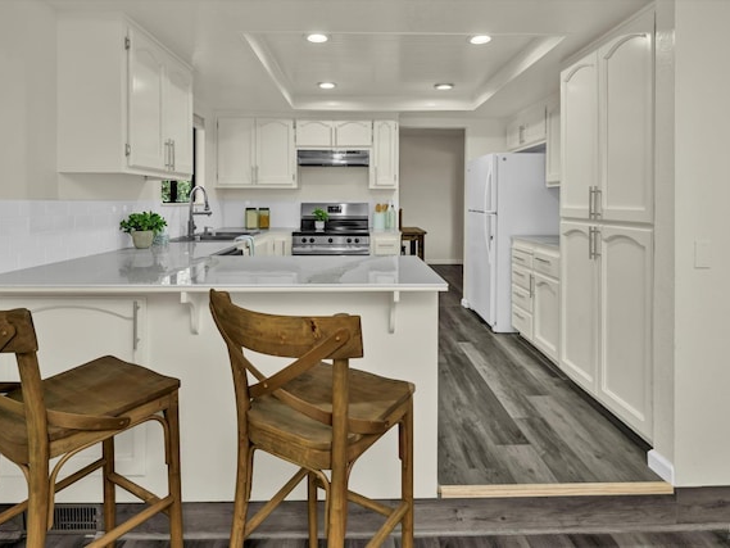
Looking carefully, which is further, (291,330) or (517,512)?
(517,512)

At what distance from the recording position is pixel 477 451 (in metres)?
2.72

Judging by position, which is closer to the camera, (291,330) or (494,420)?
(291,330)

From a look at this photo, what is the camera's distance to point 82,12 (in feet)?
8.89

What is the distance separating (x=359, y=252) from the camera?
18.5ft

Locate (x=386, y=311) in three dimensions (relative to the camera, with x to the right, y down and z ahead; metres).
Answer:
(0.08, 0.14, 2.25)

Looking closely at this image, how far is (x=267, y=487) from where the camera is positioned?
7.42ft

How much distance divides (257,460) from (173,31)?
7.29 feet

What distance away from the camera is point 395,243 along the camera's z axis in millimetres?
5692

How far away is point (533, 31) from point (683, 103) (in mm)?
1063

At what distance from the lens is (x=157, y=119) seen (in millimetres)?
3199

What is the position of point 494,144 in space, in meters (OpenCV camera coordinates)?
(1.39, -1.39, 6.29)

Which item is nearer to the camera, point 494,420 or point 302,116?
point 494,420

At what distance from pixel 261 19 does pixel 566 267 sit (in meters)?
2.21

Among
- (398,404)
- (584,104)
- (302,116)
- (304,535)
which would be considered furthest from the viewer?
(302,116)

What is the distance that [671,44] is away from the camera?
7.68ft

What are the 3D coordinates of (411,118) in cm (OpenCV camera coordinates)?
(48, -162, 611)

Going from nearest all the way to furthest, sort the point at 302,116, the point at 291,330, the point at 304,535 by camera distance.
the point at 291,330, the point at 304,535, the point at 302,116

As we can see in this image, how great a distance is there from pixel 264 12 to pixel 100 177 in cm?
122

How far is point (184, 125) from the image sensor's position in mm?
3668

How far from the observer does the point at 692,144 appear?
2.32 meters

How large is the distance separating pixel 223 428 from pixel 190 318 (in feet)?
1.45

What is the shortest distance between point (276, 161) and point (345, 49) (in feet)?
6.77
